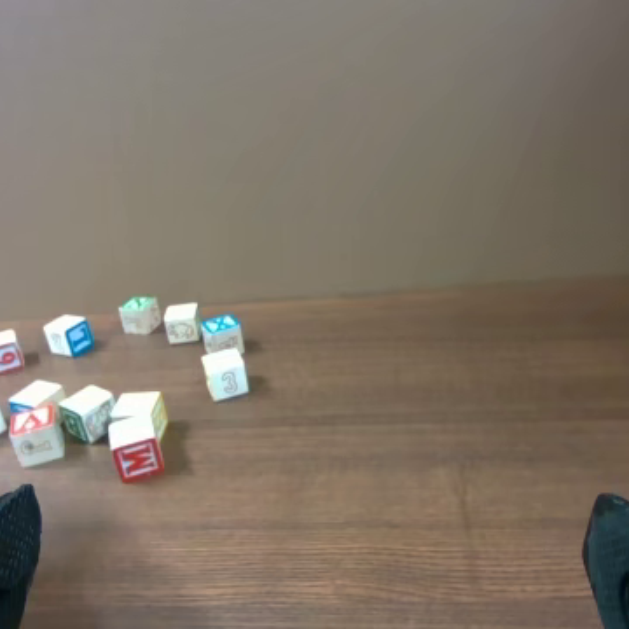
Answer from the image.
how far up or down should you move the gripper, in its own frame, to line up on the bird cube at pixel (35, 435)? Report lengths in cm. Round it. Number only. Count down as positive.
18

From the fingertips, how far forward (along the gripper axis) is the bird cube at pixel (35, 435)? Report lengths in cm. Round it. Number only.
26

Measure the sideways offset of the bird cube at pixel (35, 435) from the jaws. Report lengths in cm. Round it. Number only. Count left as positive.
20

